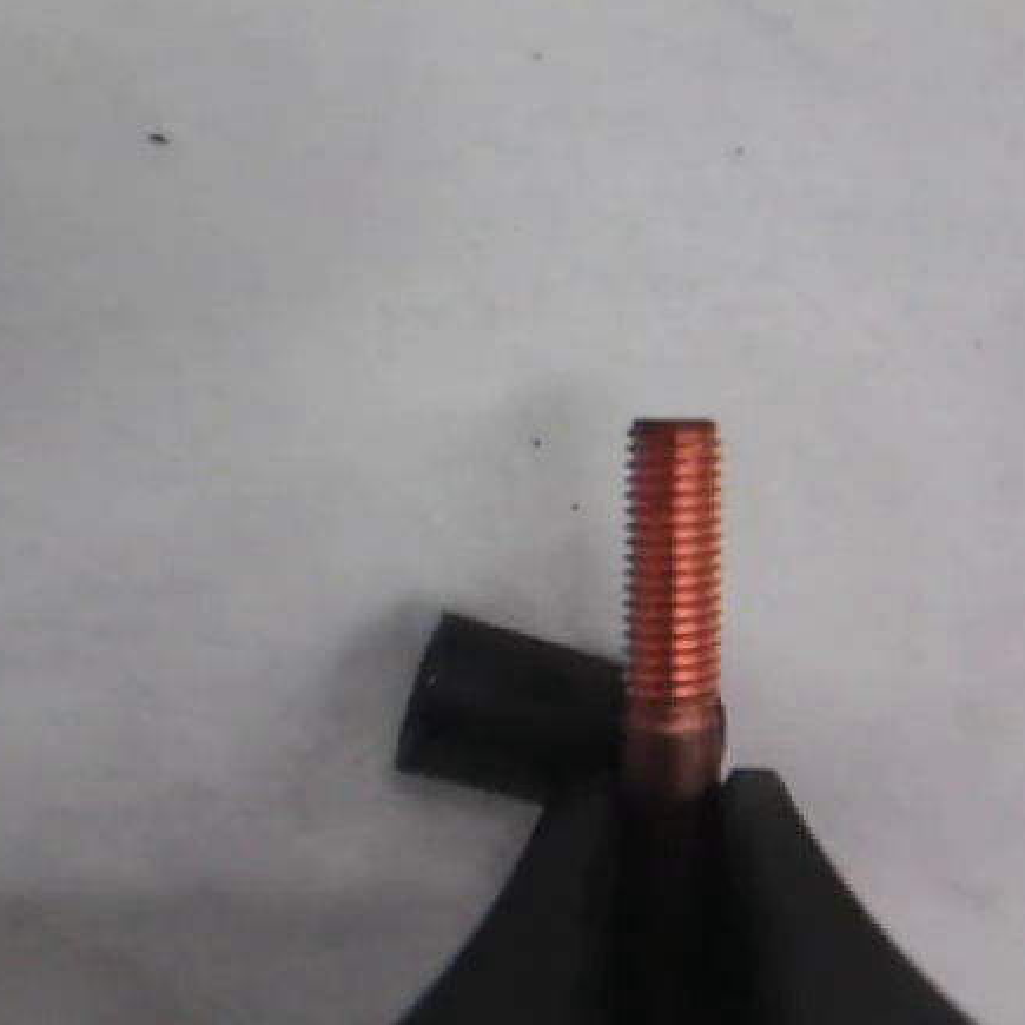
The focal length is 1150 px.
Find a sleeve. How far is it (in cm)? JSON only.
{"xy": [474, 693], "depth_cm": 13.2}
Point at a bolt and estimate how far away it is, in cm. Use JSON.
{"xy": [675, 569], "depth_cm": 10.5}
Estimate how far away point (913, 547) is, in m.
0.147
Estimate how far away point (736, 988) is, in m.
0.091
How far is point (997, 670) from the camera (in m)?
0.151
